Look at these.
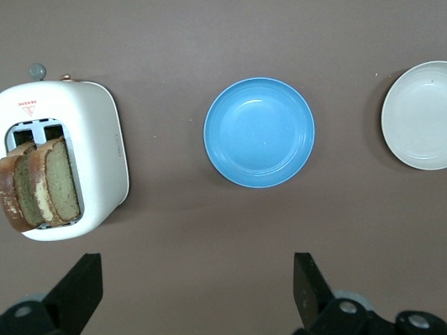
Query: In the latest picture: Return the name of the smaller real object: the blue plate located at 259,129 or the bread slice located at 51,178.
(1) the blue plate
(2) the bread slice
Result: 2
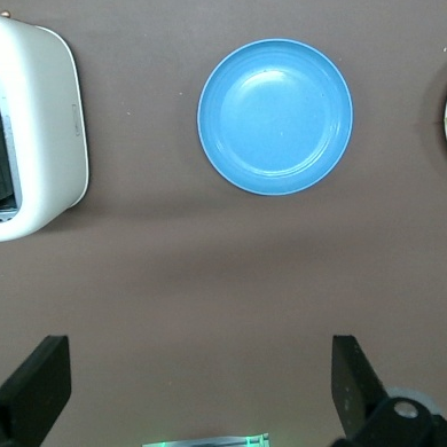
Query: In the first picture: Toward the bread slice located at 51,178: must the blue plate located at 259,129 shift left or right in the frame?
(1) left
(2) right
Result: 1
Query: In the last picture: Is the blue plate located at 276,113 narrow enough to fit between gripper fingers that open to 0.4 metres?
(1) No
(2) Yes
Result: 2
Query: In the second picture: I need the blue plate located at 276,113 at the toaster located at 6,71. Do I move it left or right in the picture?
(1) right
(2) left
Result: 2
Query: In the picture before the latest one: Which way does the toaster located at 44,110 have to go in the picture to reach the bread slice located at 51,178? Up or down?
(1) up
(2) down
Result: 2
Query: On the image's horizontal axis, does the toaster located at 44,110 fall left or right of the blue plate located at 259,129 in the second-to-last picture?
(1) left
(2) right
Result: 1
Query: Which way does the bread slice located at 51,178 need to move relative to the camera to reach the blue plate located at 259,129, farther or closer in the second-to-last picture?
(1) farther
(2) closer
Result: 1
